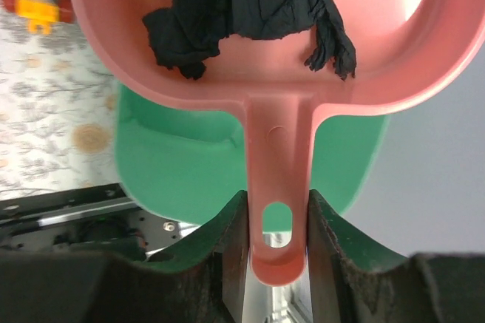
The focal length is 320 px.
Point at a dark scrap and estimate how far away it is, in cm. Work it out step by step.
Location: (251, 7)
Endpoints: (145, 26), (344, 26)
Apparent span = 344 - 145 = 199 px
Real span ≈ 7.7 cm
Depth = focal length * real span / apparent span = 320 * 7.7 / 199 = 12.4 cm
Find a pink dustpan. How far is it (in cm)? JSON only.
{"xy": [281, 77], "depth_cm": 12.9}
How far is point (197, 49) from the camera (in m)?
0.12
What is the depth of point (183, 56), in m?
0.12
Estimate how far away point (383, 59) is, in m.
0.13
